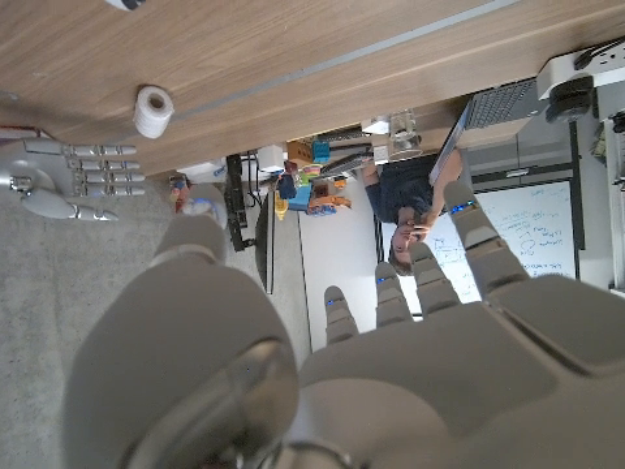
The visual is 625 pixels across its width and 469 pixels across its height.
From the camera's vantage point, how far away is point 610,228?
1.770 m

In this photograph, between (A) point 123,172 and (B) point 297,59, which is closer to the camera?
(B) point 297,59

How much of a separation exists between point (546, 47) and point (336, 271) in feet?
6.932

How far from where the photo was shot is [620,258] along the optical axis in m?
1.731

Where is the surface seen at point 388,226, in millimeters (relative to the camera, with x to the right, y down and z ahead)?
(574, -55, 2170)

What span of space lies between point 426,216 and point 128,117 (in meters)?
1.225

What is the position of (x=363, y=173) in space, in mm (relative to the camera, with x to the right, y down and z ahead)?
(306, -326, 1725)

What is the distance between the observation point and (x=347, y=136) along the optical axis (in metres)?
0.956

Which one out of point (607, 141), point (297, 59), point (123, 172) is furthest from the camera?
point (607, 141)

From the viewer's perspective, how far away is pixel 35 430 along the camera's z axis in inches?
32.29

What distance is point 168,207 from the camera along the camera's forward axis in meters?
1.379

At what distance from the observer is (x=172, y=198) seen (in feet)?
4.253

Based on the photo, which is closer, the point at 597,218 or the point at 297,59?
the point at 297,59

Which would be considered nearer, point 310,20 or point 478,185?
point 310,20

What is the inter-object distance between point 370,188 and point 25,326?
1577 millimetres

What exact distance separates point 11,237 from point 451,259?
2175 mm

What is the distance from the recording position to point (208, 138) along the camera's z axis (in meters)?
0.745

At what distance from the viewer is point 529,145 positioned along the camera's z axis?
196.2cm

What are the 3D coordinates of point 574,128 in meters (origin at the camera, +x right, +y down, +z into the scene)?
(1.672, -0.617, 1.860)

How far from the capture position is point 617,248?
5.691 ft

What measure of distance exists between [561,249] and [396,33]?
2.001 m

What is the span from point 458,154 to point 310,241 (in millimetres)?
1559

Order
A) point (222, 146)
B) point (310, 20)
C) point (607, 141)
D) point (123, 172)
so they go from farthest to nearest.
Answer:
point (607, 141) → point (222, 146) → point (123, 172) → point (310, 20)
